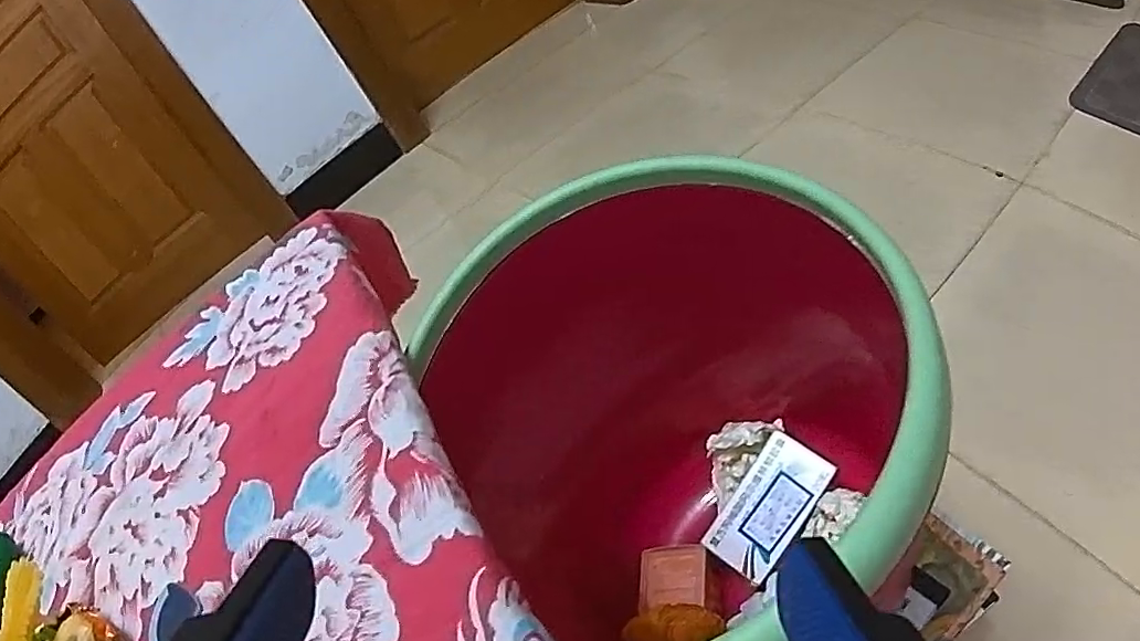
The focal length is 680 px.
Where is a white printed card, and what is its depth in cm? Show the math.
Position in the image: (768, 521)
Opposite edges: (729, 567), (809, 448)
Size in the image = sqrt((809 - 729)**2 + (567 - 448)**2) = 143 px
Actual size ~ 9.0 cm
Distance = focal length * actual size / size in the image = 680 * 9.0 / 143 = 42.8 cm
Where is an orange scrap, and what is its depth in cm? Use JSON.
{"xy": [668, 631], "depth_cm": 37.3}
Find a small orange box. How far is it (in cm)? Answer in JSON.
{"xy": [674, 576], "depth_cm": 40.9}
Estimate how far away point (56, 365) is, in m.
1.71
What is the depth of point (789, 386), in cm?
40.2
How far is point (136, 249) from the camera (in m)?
1.82
